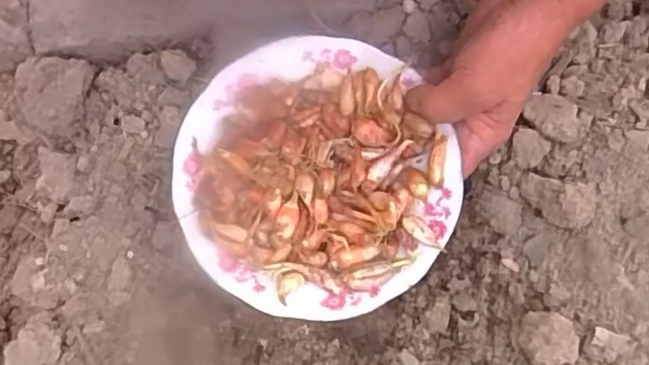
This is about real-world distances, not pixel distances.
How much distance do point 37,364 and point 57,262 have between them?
0.205 ft

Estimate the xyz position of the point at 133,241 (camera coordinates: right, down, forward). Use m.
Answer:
(-0.122, 0.038, 0.398)

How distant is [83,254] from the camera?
395 millimetres

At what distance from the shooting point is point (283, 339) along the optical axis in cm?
39.6

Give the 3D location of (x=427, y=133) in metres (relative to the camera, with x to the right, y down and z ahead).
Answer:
(0.063, -0.030, 0.382)

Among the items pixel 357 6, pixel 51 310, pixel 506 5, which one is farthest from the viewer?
pixel 357 6

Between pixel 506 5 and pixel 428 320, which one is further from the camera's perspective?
pixel 428 320

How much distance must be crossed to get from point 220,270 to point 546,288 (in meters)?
0.203

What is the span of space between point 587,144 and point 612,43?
74 millimetres

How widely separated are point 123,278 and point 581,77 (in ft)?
1.064

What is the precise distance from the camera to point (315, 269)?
37.3 centimetres

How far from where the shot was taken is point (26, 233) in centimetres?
41.5

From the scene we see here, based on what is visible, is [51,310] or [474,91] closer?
[474,91]

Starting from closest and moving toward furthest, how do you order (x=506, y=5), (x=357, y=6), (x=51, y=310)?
(x=506, y=5), (x=51, y=310), (x=357, y=6)

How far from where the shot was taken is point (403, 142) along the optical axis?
386 millimetres

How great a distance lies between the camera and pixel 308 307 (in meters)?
0.370

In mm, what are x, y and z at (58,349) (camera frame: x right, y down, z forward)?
(-160, 100, 375)

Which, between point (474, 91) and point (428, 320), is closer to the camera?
point (474, 91)

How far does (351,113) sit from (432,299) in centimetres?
12.9

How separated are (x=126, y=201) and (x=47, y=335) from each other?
0.094m

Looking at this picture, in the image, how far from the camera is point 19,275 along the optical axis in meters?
0.407

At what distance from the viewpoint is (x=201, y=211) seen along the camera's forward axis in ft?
1.251

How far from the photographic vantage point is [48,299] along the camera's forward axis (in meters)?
0.392
